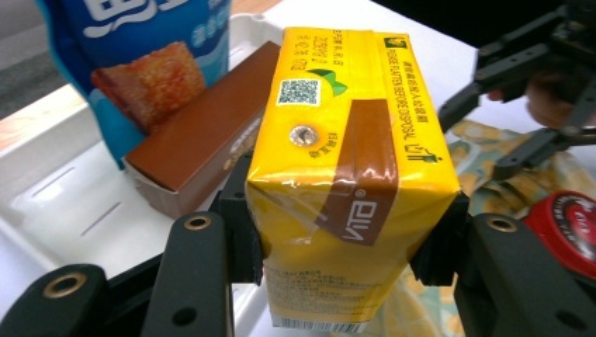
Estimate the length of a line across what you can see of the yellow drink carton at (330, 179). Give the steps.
Real size ≈ 4.2 cm
Edge pixels: (249, 175), (458, 187)
Size in pixels = √((458 − 249)² + (187 − 175)²) = 209 px
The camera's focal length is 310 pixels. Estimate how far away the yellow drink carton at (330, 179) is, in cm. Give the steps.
Depth = focal length × real size / size in pixels = 310 × 4.2 / 209 = 6.2 cm
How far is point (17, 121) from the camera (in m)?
0.299
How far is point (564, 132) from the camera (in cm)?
18.4
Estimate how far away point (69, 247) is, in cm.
22.2
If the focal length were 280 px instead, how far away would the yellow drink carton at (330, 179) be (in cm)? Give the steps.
Depth = focal length × real size / size in pixels = 280 × 4.2 / 209 = 5.6 cm
